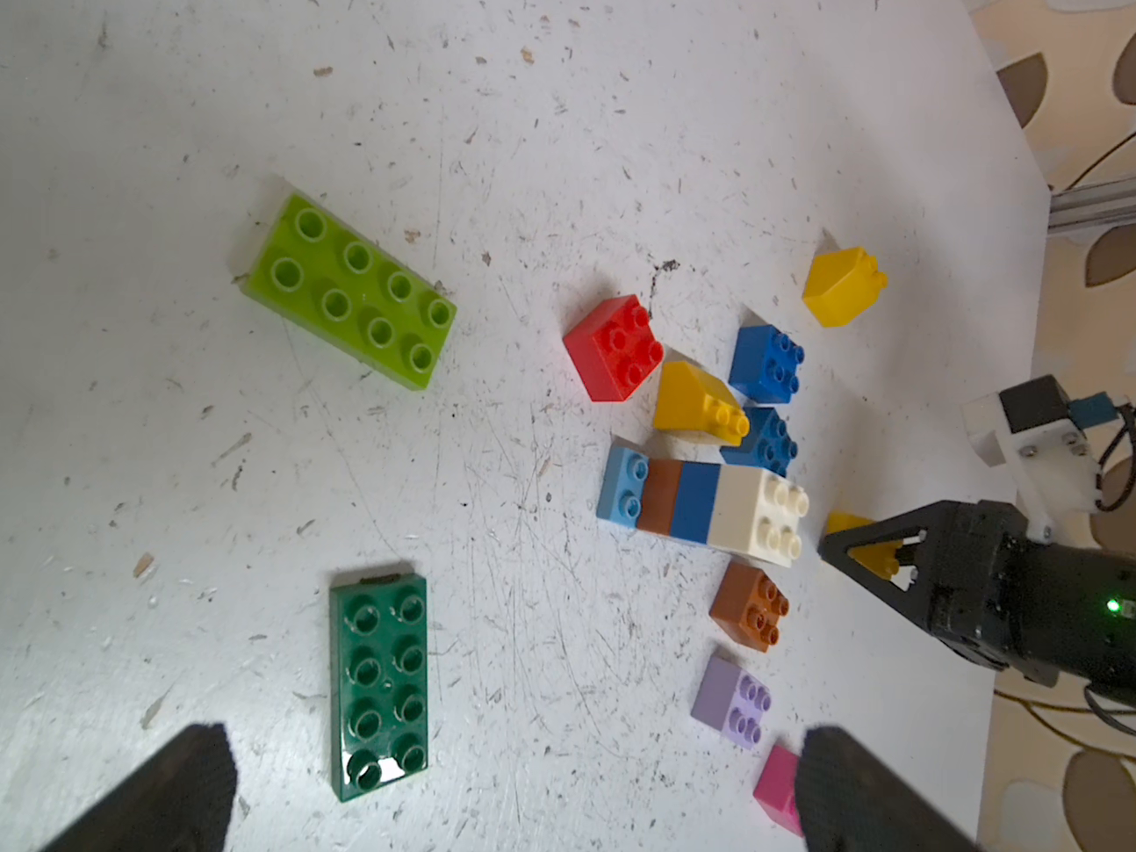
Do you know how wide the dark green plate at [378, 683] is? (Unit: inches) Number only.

1.3

